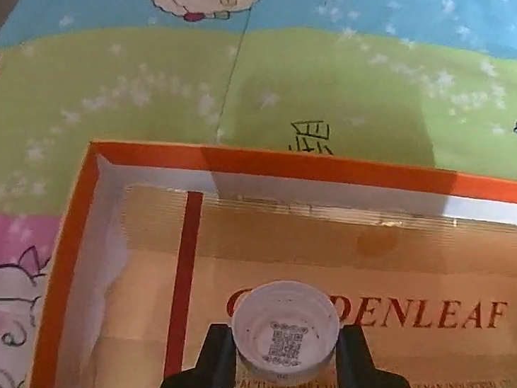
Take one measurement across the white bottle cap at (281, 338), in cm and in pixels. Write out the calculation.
Real size ≈ 3.1 cm
Edges: (267, 380), (300, 282)
Size in pixels = √((300 − 267)² + (380 − 282)²) = 103 px
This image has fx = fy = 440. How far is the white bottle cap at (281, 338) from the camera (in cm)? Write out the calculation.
Distance from the camera = focal length × real size / size in pixels = 440 × 3.1 / 103 = 13.2 cm
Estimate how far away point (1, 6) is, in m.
1.04
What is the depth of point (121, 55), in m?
0.22
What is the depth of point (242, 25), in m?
0.24
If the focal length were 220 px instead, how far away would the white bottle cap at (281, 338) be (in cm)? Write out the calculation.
Distance from the camera = focal length × real size / size in pixels = 220 × 3.1 / 103 = 6.6 cm
